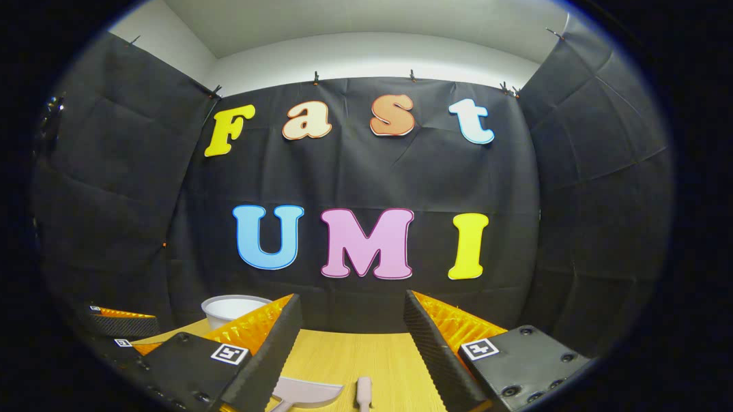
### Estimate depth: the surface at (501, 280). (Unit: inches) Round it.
20

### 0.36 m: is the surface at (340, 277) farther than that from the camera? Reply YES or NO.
YES

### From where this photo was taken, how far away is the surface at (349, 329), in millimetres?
519

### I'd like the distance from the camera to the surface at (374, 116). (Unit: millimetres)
624

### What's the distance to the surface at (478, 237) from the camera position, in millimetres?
543

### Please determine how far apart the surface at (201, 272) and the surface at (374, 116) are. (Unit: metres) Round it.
0.84

